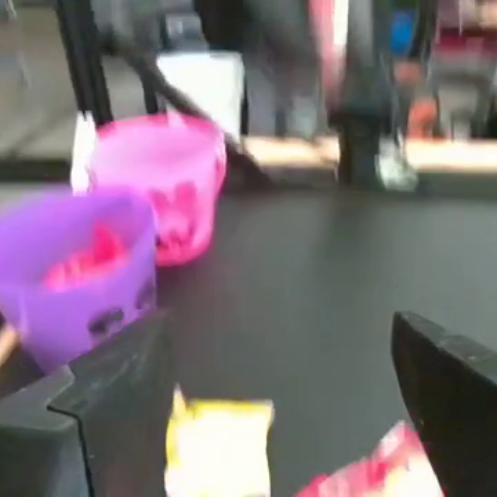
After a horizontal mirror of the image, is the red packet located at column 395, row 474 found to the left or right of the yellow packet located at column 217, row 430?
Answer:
left
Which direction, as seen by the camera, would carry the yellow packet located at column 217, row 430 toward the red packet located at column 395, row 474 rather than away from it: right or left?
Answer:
right
